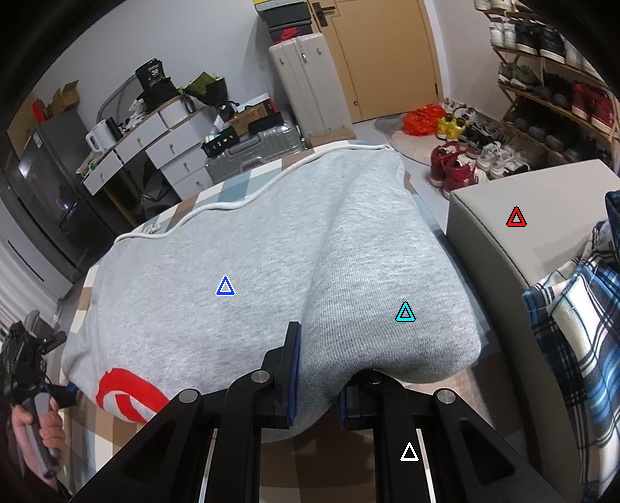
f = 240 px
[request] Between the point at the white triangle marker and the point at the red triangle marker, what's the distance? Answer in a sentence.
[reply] I get 175 mm.
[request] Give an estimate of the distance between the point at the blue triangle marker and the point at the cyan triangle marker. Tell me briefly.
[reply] Roughly 164 mm in a straight line.
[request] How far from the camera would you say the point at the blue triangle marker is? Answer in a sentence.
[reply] That's 204 mm.
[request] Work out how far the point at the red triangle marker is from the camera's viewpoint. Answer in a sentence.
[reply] It's 129 mm away.
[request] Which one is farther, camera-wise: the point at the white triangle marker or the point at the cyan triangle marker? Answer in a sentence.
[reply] That's the point at the cyan triangle marker.
